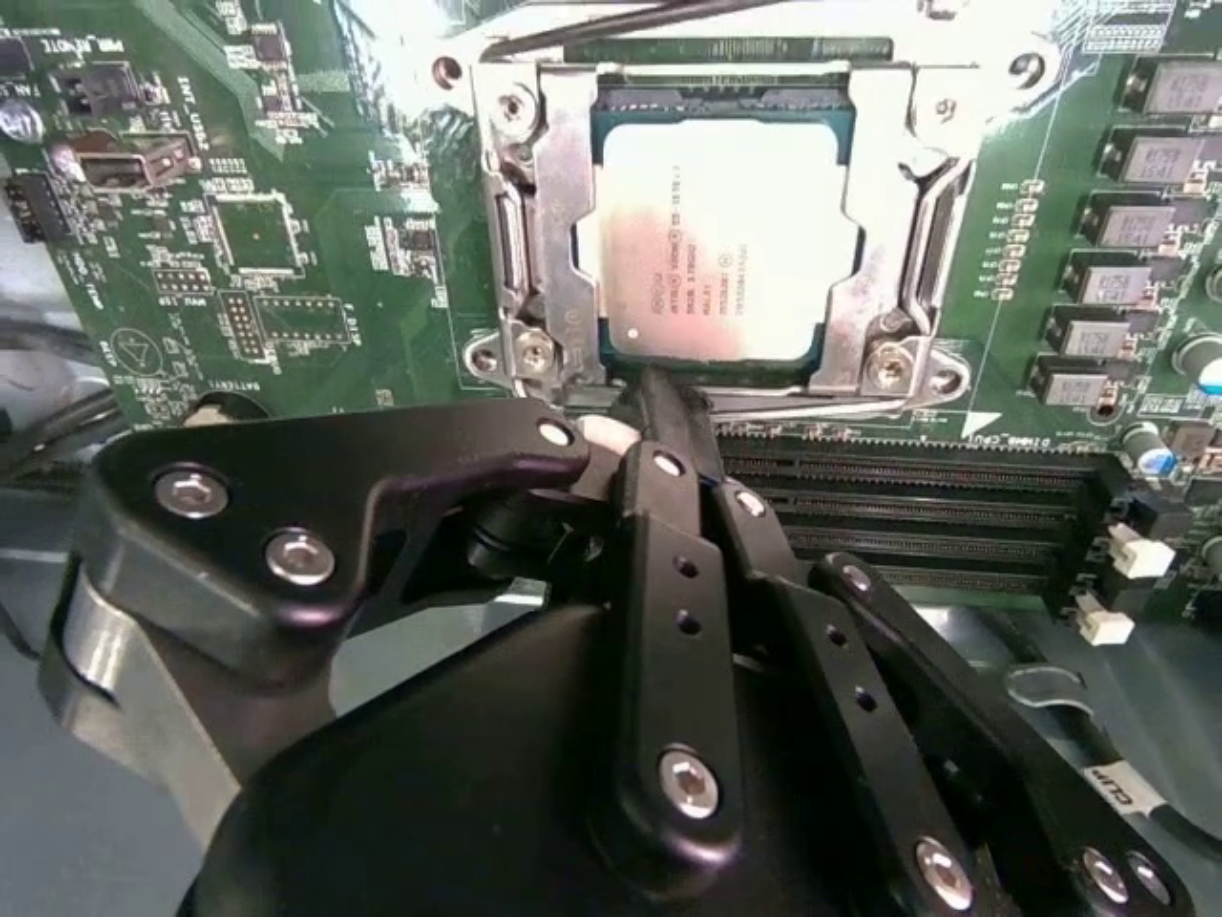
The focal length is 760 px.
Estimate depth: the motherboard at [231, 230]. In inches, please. About 6.1 in.
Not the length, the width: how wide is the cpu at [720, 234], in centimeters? 4.5 cm wide.
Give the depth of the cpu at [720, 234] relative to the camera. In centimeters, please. 13.4 cm.
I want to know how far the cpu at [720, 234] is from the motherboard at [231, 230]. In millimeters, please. I get 100 mm.
